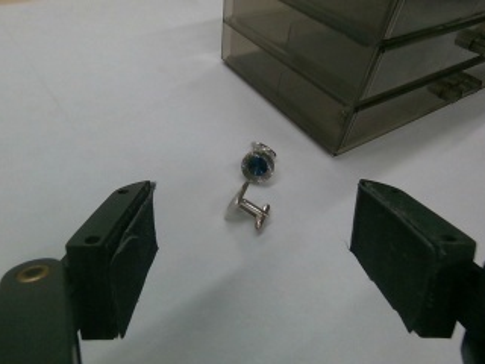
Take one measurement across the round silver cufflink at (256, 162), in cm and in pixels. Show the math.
Real span ≈ 1.8 cm
Endpoints: (244, 156), (274, 171)
Span in pixels = sqrt((274 - 244)^2 + (171 - 156)^2) = 34 px
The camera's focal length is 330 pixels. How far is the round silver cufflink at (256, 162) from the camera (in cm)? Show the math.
Depth = focal length * real span / span in pixels = 330 * 1.8 / 34 = 17.5 cm
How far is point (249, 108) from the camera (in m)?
0.230
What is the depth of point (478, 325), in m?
0.061
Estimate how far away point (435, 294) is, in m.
0.068
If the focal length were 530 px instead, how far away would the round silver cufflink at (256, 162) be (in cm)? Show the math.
Depth = focal length * real span / span in pixels = 530 * 1.8 / 34 = 28.1 cm
